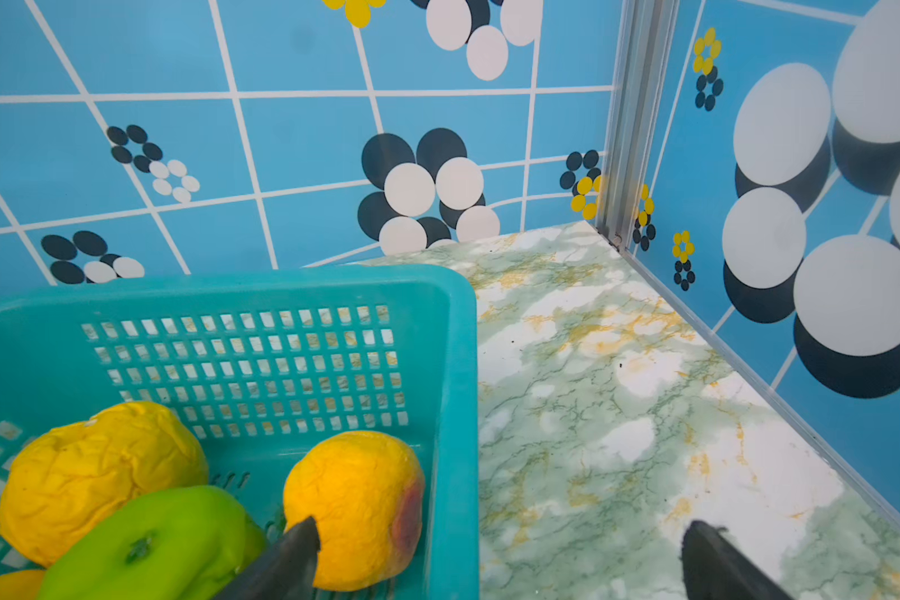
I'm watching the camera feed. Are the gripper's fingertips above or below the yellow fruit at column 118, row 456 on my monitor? Below.
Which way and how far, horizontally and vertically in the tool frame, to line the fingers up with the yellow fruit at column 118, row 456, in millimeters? Left by 152 millimetres; down by 25 millimetres.
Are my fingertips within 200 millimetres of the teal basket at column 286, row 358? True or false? True.
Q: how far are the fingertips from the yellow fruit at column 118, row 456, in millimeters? 163 millimetres.
